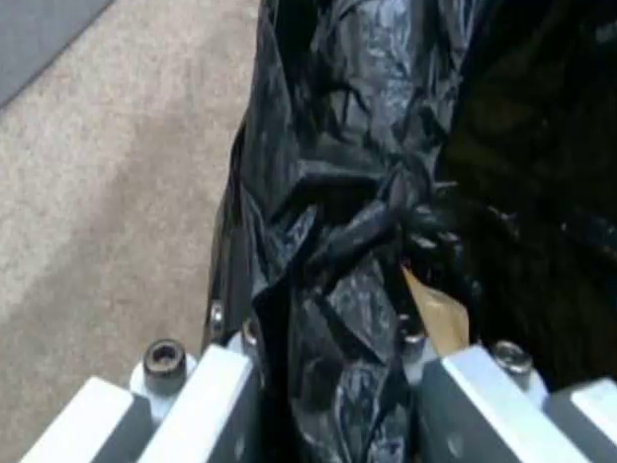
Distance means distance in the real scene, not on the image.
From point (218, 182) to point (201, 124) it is 2.4 inches.
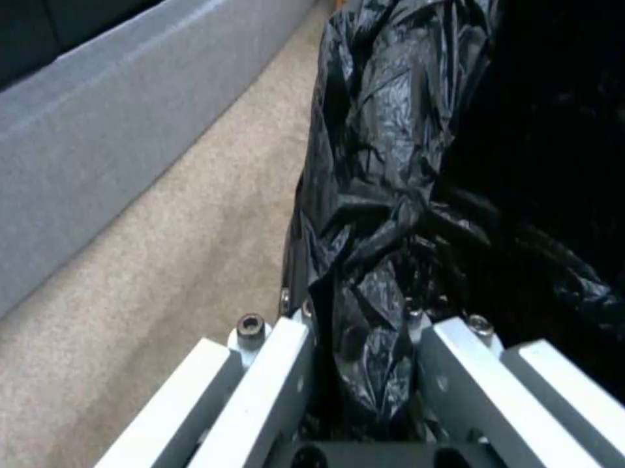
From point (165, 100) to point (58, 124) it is 5.9 inches.
